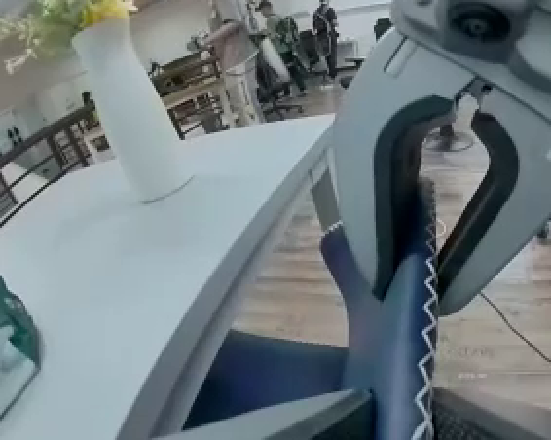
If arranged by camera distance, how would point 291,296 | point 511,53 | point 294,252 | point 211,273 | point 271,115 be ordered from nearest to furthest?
point 511,53 → point 211,273 → point 291,296 → point 294,252 → point 271,115

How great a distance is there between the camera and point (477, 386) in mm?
647

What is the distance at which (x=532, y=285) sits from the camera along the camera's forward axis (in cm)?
79.6

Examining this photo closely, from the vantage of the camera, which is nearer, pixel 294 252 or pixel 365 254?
pixel 365 254

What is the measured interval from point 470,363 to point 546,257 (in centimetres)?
61.4

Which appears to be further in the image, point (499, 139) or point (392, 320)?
point (392, 320)

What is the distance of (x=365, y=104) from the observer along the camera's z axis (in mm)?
109

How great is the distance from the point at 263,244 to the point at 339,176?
22.4 cm

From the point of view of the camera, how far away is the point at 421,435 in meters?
0.070

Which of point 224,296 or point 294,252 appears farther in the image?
point 294,252

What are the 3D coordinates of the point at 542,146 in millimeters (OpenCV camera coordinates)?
(91, -30, 74)

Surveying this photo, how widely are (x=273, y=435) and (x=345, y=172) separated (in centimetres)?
9.9

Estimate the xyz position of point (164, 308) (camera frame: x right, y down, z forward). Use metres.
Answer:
(-0.093, 0.069, 0.246)

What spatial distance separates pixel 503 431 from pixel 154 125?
0.471 m

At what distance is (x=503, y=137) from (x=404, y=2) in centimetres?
6.2

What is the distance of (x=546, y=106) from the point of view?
68 millimetres

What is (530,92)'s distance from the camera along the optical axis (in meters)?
0.071

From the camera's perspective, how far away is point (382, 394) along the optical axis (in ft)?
0.291

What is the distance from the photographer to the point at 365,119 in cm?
11.1

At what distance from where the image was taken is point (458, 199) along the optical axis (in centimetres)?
141.3

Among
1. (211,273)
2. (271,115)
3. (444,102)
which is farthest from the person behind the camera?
(271,115)

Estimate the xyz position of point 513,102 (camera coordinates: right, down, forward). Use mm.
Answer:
(79, -46, 77)
